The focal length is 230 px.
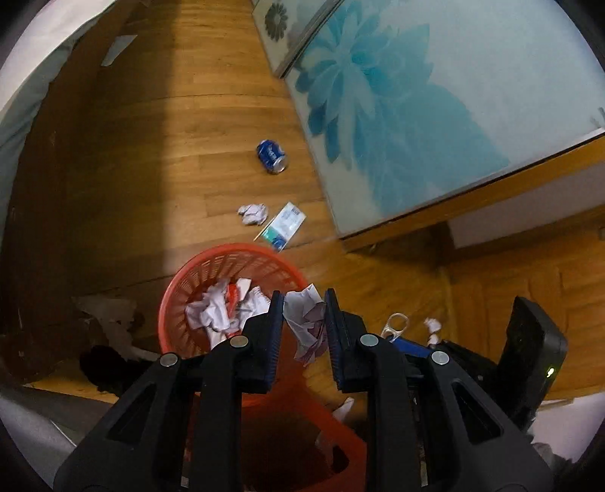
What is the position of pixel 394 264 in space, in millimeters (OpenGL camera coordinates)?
(379, -86, -898)

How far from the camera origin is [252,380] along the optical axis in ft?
0.199

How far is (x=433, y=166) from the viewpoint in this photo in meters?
0.436

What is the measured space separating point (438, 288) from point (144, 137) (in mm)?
1402

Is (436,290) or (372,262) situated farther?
(436,290)

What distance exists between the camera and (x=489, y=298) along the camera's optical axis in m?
0.847

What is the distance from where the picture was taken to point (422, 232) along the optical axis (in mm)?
1046

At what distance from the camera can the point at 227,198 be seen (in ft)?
2.069

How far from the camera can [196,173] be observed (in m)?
0.598

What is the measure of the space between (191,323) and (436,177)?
2.131ft

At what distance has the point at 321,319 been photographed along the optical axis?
117 millimetres

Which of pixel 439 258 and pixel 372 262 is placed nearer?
pixel 372 262

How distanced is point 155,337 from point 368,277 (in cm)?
70.9

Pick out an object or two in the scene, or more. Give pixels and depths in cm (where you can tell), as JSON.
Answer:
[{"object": "blue can", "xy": [271, 156], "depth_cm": 67.5}, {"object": "crumpled paper ball", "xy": [304, 318], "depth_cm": 12.0}, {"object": "small white-green packet", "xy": [284, 225], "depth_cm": 69.8}, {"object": "red mesh trash basket", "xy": [212, 261]}]

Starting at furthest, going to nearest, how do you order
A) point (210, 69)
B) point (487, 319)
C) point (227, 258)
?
point (487, 319) → point (210, 69) → point (227, 258)

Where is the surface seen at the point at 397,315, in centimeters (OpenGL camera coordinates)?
(38.7, -28.8, -84.7)

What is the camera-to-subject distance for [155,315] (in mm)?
478

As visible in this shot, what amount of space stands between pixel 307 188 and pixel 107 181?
0.639m
